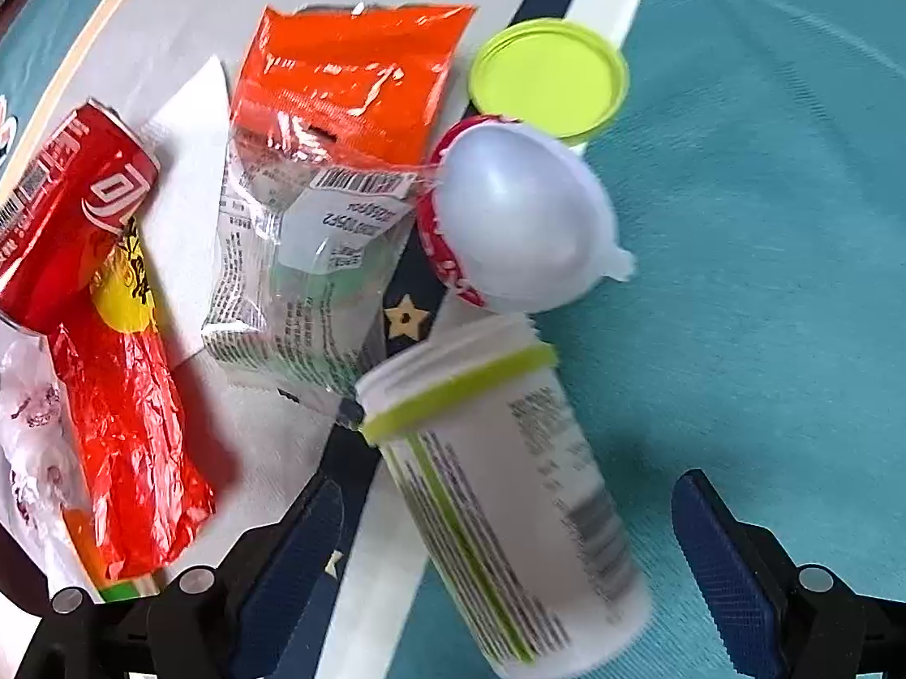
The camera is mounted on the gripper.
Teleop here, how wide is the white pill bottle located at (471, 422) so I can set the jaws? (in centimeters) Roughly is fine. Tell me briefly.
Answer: The real width of the white pill bottle located at (471, 422) is roughly 5 centimeters.
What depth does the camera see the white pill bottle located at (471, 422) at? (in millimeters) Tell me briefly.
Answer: From the lens, the white pill bottle located at (471, 422) is about 107 millimeters away.
